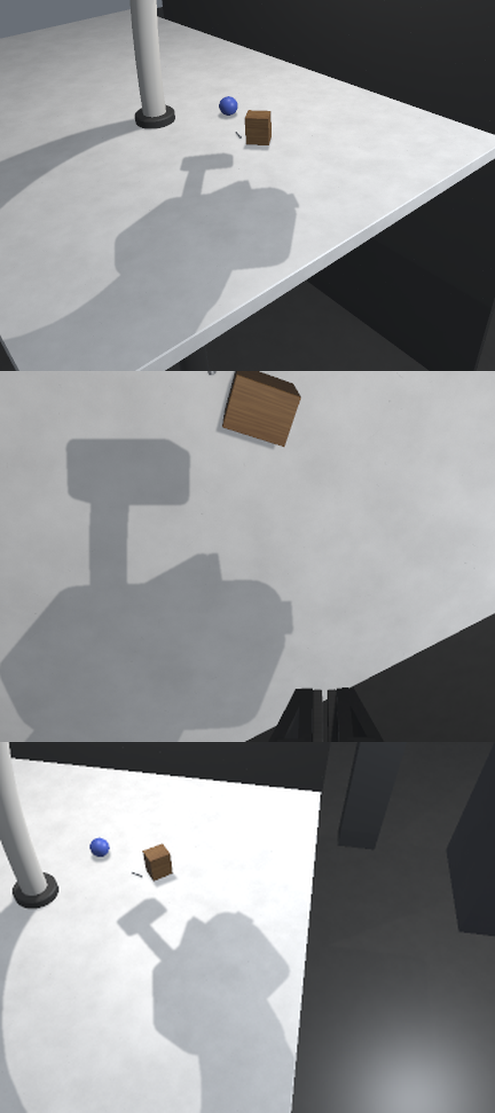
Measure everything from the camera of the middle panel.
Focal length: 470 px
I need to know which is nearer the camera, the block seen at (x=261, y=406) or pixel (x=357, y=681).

block seen at (x=261, y=406)

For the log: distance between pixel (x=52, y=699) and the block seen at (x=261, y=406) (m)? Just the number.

0.402

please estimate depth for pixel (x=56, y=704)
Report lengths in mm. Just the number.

549

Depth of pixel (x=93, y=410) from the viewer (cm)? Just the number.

39.6

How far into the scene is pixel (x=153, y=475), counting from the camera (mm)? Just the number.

422

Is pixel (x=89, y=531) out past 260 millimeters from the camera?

yes

